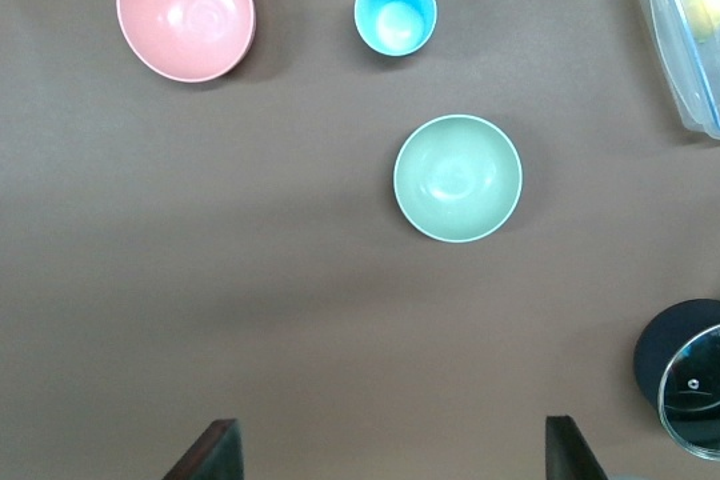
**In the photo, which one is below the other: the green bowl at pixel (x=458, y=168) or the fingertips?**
the fingertips

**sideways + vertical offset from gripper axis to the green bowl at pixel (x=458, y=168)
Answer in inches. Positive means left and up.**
(-1.8, 3.4)

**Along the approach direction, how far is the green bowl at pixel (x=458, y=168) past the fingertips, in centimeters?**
43.9

